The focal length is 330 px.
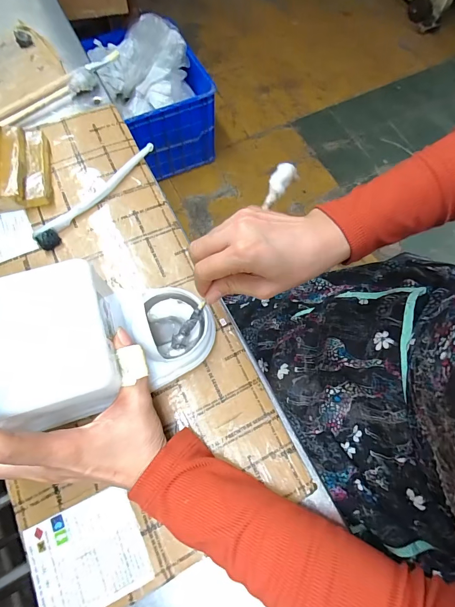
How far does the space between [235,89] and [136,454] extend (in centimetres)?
174.6

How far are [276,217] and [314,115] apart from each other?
1.556 meters

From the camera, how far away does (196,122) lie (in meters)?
1.175

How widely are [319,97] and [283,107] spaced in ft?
0.663

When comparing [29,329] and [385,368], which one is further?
[385,368]

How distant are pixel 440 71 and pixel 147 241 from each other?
6.875 ft

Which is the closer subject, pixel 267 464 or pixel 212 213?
pixel 267 464

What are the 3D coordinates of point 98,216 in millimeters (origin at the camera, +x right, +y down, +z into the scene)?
(-143, -97, 361)

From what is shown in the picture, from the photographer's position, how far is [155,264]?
1.138 feet

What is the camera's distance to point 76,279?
22.9cm

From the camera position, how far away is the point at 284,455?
29.1 centimetres

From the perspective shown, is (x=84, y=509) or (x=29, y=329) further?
(x=84, y=509)

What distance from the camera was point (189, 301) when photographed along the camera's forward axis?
306mm

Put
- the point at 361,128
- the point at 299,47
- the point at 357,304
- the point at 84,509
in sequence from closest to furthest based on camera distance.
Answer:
the point at 84,509 → the point at 357,304 → the point at 361,128 → the point at 299,47

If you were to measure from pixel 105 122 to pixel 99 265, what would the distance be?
0.664ft

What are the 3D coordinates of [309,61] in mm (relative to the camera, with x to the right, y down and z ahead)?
(420, -1229, 1659)

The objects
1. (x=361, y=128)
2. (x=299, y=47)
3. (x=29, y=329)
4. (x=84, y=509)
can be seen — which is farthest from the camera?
(x=299, y=47)

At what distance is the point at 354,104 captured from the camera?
1567mm

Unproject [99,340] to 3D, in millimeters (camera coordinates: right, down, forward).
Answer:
(-86, 25, 220)

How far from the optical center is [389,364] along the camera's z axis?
0.986 feet

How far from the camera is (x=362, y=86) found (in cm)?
167.8

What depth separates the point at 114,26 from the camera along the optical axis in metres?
1.131

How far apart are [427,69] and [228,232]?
2112 mm
